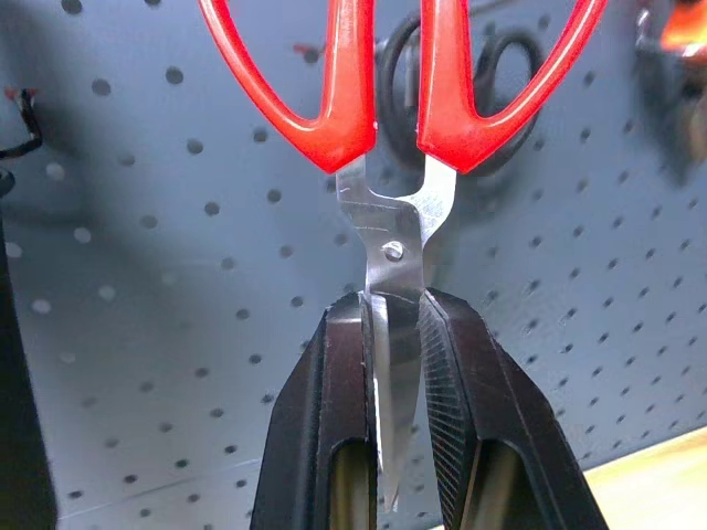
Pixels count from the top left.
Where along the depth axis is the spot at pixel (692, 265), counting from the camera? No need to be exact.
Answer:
0.27 m
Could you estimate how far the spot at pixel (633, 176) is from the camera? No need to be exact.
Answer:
0.23 m
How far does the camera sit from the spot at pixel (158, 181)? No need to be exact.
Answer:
0.17 m
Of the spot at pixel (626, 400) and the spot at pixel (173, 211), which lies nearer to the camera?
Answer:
the spot at pixel (173, 211)
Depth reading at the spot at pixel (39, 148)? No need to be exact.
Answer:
0.16 m
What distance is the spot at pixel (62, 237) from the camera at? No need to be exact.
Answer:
0.17 m
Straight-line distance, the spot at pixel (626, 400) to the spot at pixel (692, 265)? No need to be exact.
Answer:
0.11 m
